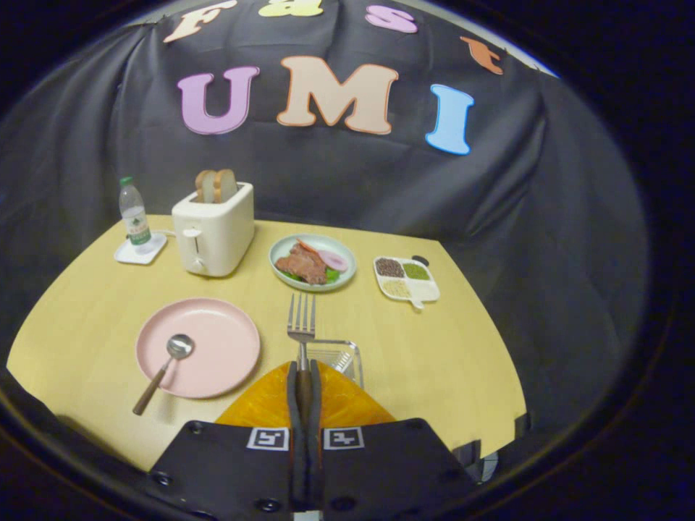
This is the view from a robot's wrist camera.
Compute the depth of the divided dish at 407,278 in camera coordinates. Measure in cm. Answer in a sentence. Looking through the camera, the divided dish at 407,278 is about 57.3 cm away.
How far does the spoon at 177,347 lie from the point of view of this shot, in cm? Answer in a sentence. The z-distance from the camera to the spoon at 177,347 is 27.6 cm.
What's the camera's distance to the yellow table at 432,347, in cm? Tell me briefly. The depth of the yellow table at 432,347 is 42.0 cm.
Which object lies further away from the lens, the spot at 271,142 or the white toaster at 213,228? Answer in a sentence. Of the spot at 271,142 and the white toaster at 213,228, the one with the larger depth is the spot at 271,142.
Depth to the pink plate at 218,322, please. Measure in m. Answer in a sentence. The z-distance from the camera to the pink plate at 218,322 is 0.354 m.
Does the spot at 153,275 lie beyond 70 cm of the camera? no
